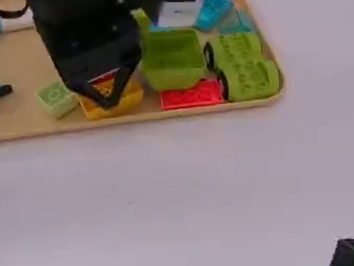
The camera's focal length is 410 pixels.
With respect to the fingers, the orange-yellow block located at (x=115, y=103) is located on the left.
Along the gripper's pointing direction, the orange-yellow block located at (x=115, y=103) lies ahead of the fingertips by 26.8 cm.
